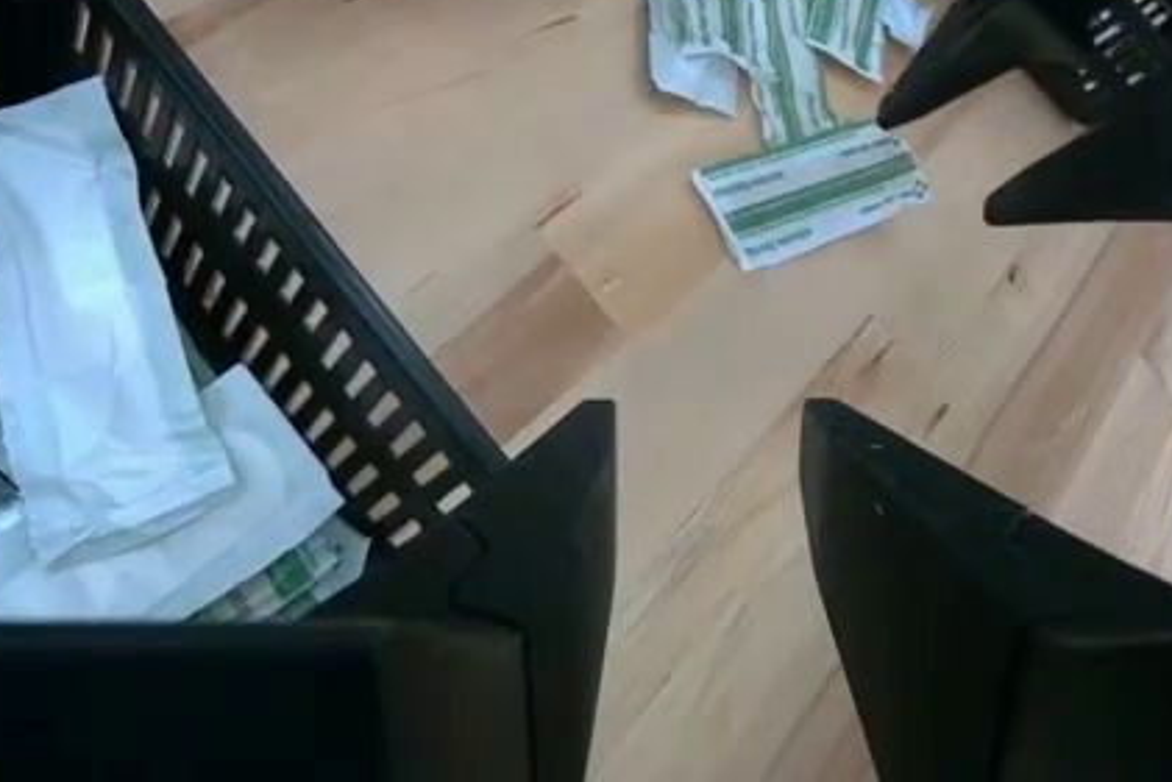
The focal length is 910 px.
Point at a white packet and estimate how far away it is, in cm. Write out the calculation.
Pixel: (109, 443)
Edges: (6, 112), (142, 542)
Apparent size = √((142 − 6)² + (542 − 112)²) = 451 px
Real size ≈ 8.4 cm
Distance from the camera = focal length × real size ÷ apparent size = 910 × 8.4 ÷ 451 = 16.9 cm
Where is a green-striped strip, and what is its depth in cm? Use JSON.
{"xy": [753, 221], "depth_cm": 27.8}
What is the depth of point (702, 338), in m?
0.25
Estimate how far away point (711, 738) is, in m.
0.21
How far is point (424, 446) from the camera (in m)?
0.16
